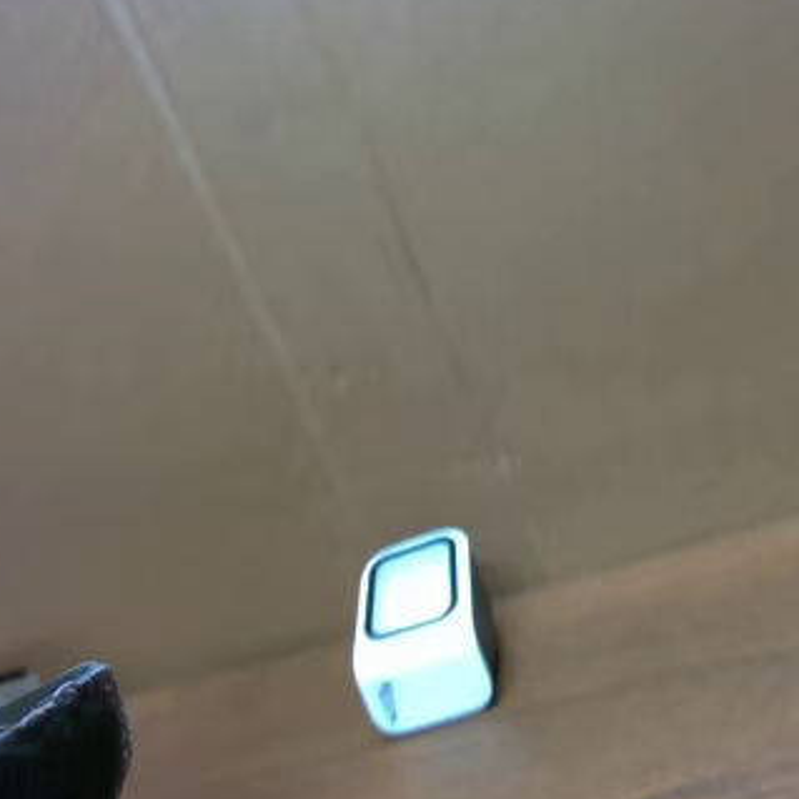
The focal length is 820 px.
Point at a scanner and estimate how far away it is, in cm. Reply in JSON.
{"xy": [419, 634], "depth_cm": 54.9}
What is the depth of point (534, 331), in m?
0.62
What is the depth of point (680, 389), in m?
0.62
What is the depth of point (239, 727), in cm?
65.8
